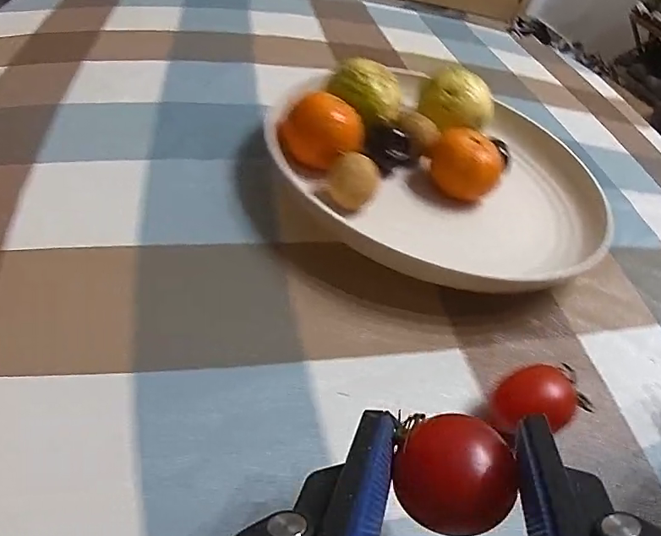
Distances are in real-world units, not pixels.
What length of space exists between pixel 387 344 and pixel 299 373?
40 mm

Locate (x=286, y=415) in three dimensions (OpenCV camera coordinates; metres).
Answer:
(-0.017, 0.052, 0.180)

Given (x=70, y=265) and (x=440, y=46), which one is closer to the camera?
(x=70, y=265)

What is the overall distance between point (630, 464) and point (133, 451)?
0.647 feet

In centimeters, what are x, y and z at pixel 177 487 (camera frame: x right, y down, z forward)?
(-5.3, 6.9, 15.4)

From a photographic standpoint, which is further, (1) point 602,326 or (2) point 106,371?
(1) point 602,326

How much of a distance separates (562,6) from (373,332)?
2.92 m

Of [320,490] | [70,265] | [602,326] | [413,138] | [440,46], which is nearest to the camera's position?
[320,490]

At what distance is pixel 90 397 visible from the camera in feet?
0.55

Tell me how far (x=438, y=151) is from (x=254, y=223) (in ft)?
0.36

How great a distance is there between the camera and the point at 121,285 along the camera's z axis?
20.6cm

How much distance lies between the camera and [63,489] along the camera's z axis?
14.3 centimetres

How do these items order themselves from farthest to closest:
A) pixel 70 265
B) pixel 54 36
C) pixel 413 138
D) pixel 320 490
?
1. pixel 54 36
2. pixel 413 138
3. pixel 70 265
4. pixel 320 490

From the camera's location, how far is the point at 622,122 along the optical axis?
47.4 cm

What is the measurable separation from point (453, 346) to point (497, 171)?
11.4cm

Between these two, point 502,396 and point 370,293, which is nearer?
point 502,396

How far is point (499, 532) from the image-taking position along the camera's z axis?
0.16m

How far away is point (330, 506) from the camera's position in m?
0.09

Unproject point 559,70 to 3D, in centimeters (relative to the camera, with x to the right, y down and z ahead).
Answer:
(25.9, -24.0, 54.1)

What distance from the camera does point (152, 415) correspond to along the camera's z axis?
0.17 meters

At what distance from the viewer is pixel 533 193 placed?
30.9cm

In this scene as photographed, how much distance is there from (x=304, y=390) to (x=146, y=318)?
0.226ft

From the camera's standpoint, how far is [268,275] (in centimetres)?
22.6
